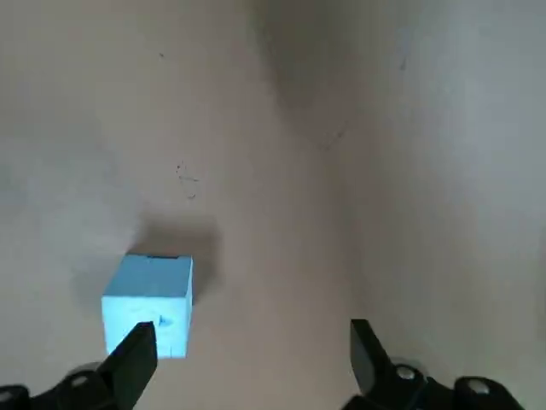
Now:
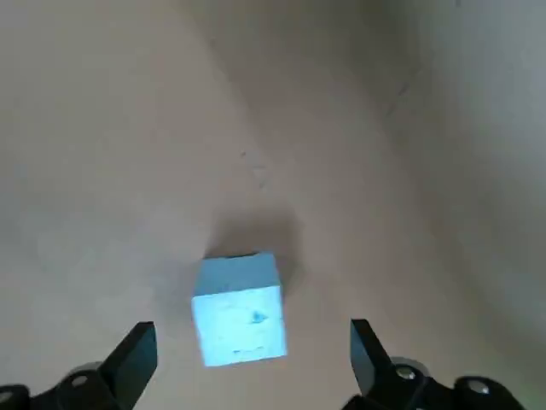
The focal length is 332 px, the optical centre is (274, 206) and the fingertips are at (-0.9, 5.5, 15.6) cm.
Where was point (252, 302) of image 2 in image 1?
[160, 308]
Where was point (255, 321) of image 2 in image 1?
[161, 324]
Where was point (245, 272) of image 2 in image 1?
[160, 276]
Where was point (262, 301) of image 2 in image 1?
[169, 308]
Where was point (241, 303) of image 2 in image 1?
[149, 307]
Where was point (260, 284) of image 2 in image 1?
[170, 293]
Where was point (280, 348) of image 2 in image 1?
[181, 350]
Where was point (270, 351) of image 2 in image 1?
[171, 352]
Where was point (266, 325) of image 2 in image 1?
[170, 329]
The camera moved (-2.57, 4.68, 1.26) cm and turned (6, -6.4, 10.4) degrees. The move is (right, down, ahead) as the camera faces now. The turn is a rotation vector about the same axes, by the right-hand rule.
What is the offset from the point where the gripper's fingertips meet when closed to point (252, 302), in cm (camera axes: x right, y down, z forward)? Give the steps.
In image 1: (160, 308)
Lens distortion: small
Without the rotation = (160, 308) rotated by (-6, 6.4, -10.4) degrees = (220, 360)
Parallax in y = 360 − 302 = 58 px
Pixels from centre = 360 − 206 = 154 px
Depth = (focal length × move down − pixels from centre × move ahead) ÷ parallax = (332 × 4.68 − 154 × 1.26) ÷ 58 = (1553.76 − 194.04) ÷ 58 = 1359.72 ÷ 58 = 23.4 cm
Right of the camera = (x − centre x) × depth ÷ focal length = (252 − 274) × 23.4 ÷ 332 = -1.6 cm
Down from the camera = (y − centre y) × depth ÷ focal length = (302 − 206) × 23.4 ÷ 332 = 6.8 cm
Offset = (right, down, depth) − fingertips = (-1.6, 6.8, 23.4) − (-0.9, 5.5, 15.6) = (-0.7, 1.3, 7.8) cm
Between the fingers? no
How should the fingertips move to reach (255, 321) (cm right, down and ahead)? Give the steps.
In image 1: (161, 324)
Lens distortion: small
Without the rotation = (161, 324) rotated by (-6, 6.4, -10.4) degrees = (223, 377)
Parallax in y = 377 − 321 = 56 px
Pixels from centre = 377 − 206 = 171 px
Depth = (focal length × move down − pixels from centre × move ahead) ÷ parallax = (332 × 4.68 − 171 × 1.26) ÷ 56 = (1553.76 − 215.46) ÷ 56 = 1338.3 ÷ 56 = 23.9 cm
Right of the camera = (x − centre x) × depth ÷ focal length = (255 − 274) × 23.9 ÷ 332 = -1.4 cm
Down from the camera = (y − centre y) × depth ÷ focal length = (321 − 206) × 23.9 ÷ 332 = 8.3 cm
Offset = (right, down, depth) − fingertips = (-1.4, 8.3, 23.9) − (-0.9, 5.5, 15.6) = (-0.5, 2.8, 8.3) cm
Between the fingers? no
